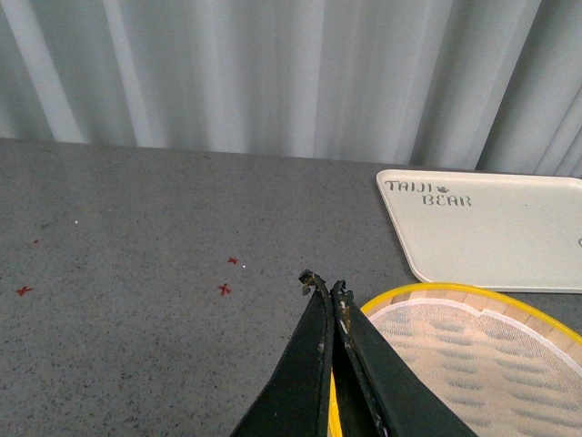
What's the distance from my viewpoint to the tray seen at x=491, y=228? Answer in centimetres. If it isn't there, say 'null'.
Approx. 51.6 centimetres.

